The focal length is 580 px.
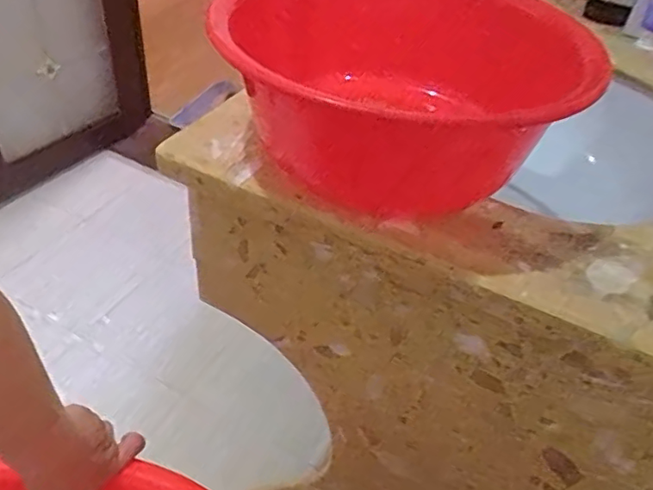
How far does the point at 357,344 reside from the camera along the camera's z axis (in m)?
0.585

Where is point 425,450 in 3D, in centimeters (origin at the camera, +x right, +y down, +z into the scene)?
(10.8, 22.6, 64.7)

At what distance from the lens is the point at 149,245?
5.335ft

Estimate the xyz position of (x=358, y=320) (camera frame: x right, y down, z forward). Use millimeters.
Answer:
(31, 73, 563)

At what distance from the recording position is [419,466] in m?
0.668

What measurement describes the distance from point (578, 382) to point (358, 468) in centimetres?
34.1

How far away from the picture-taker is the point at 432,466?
657 millimetres

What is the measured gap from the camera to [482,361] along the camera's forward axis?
51.8 centimetres

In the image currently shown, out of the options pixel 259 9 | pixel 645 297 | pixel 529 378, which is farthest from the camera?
pixel 259 9

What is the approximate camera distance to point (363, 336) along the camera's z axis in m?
0.574

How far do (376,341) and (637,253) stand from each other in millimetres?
243

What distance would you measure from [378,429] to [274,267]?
9.17 inches

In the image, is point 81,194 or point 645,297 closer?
point 645,297

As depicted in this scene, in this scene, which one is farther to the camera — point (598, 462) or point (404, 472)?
point (404, 472)

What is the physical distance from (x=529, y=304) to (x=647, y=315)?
0.085 meters

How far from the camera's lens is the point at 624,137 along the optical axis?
0.724m

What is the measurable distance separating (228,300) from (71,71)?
53.77 inches

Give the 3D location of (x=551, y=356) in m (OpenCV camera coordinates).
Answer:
(0.182, 0.090, 0.473)

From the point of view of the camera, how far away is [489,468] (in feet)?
2.002

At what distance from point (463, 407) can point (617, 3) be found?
0.726 meters

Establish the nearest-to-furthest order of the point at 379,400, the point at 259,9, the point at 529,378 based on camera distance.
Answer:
1. the point at 529,378
2. the point at 259,9
3. the point at 379,400

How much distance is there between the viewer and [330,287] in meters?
0.551
